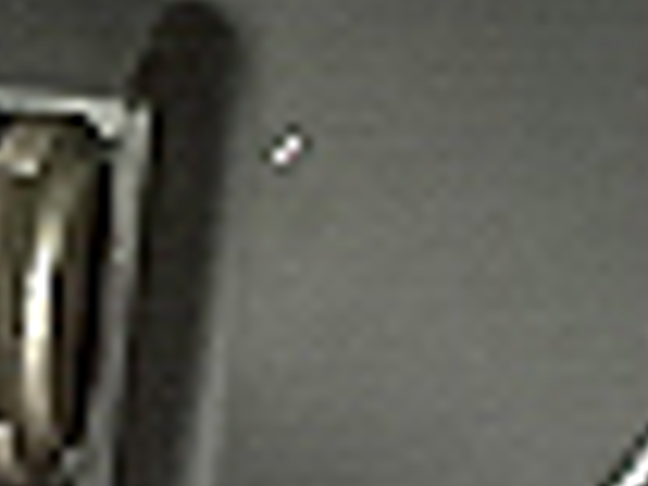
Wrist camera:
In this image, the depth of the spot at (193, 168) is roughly 39.5 centimetres.
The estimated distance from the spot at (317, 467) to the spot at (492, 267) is 8.7 centimetres.
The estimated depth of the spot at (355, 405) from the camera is 38.8 centimetres.
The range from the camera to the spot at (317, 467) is 38.4 centimetres.
